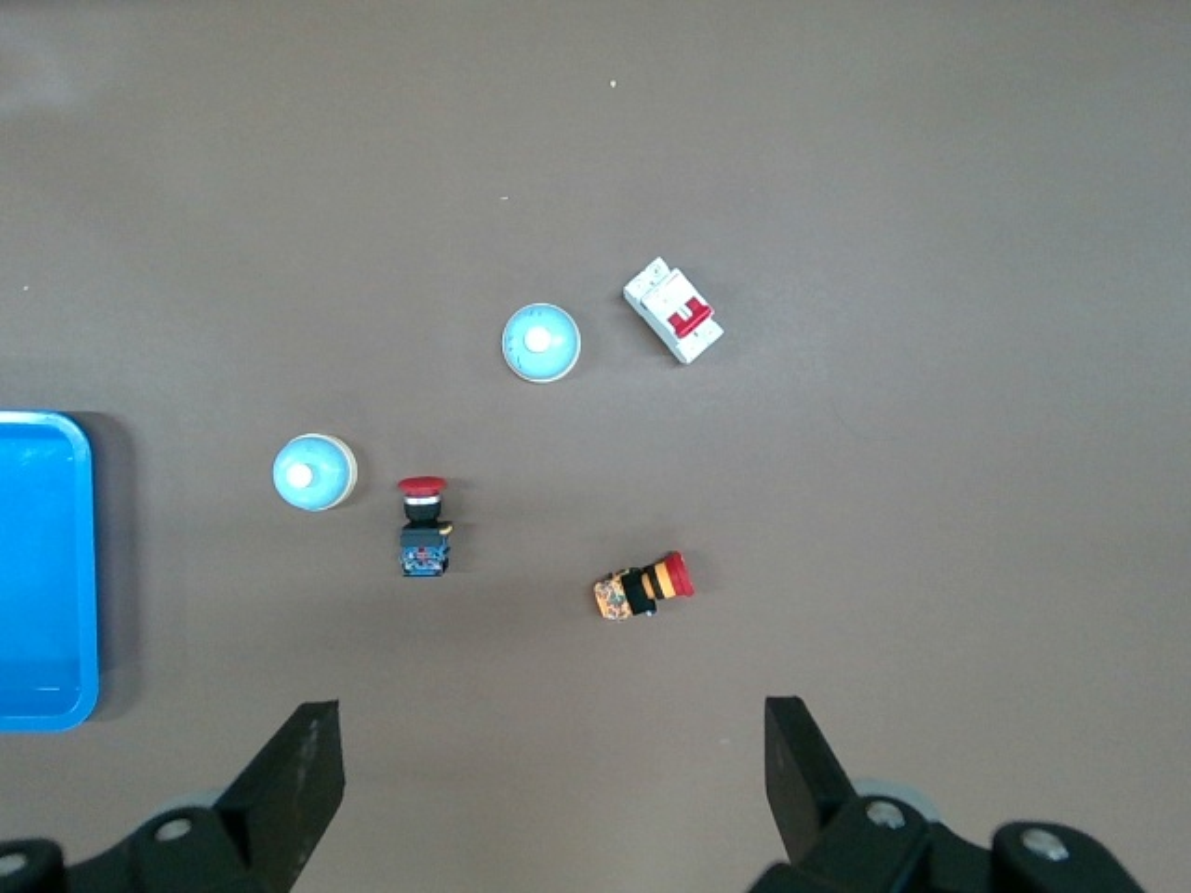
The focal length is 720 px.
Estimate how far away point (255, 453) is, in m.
0.603
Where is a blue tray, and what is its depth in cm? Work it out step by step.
Location: (47, 503)
Edge pixels: (49, 413), (49, 730)
Size in the image = 730 - 413 = 317 px
Physical size ~ 25.8 cm
Distance from the camera = focal length * physical size / size in the image = 720 * 25.8 / 317 = 58.6 cm
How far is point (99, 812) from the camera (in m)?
0.621
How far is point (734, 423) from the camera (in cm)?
60.2
